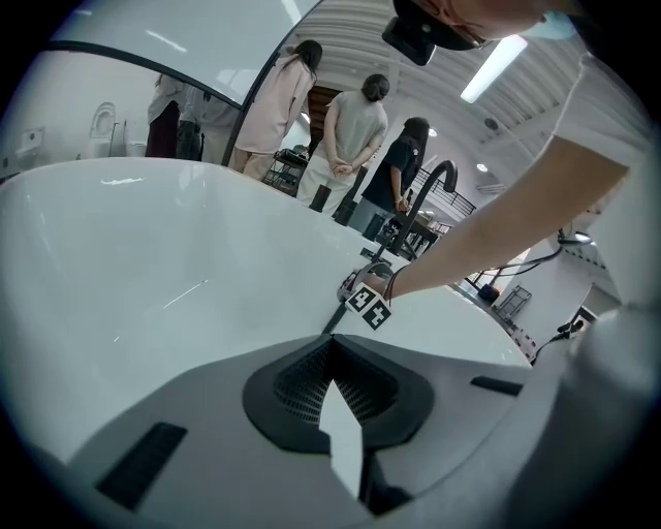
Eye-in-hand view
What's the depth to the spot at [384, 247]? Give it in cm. The camera is 46.2 cm from the spot at [384, 247].
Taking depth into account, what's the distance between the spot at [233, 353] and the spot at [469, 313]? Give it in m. My estimate is 0.843 m.
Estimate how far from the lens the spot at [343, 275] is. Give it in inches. I'd estimate 18.9 in.
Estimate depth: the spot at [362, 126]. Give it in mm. Roughly 755 mm.
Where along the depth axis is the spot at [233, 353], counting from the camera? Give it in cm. 40.7 cm from the camera.
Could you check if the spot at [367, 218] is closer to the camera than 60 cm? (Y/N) N.
